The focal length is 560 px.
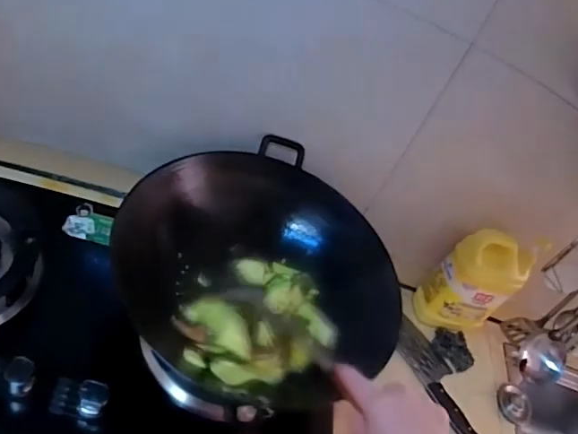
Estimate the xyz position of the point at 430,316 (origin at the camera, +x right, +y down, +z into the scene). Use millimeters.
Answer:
(253, 164, 942)

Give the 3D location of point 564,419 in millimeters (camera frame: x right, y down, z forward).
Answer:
(705, 451, 1186)

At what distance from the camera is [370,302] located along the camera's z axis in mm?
691

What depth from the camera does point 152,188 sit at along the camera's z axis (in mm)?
659

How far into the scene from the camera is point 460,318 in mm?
922

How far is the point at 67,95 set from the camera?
80.8 cm

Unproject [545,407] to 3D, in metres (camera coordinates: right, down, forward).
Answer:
(0.673, 0.438, 1.240)

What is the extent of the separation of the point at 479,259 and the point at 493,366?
249 mm

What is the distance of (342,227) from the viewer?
74.0cm

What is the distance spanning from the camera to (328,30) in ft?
2.27

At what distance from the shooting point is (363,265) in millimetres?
718

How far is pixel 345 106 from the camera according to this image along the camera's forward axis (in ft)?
2.51

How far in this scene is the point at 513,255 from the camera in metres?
0.85
